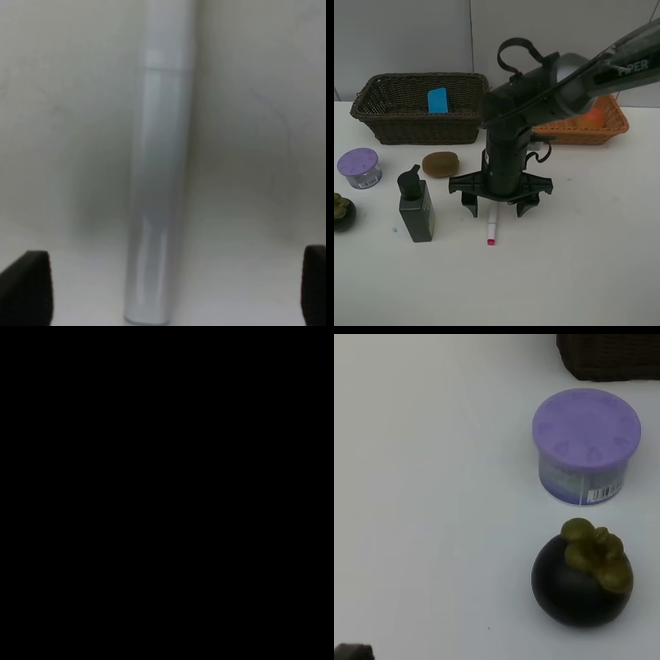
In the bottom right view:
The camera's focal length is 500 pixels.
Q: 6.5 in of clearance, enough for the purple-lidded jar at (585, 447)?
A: yep
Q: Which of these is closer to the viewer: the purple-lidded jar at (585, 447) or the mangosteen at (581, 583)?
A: the mangosteen
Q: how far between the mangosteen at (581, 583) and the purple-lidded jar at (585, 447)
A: about 11.1 cm
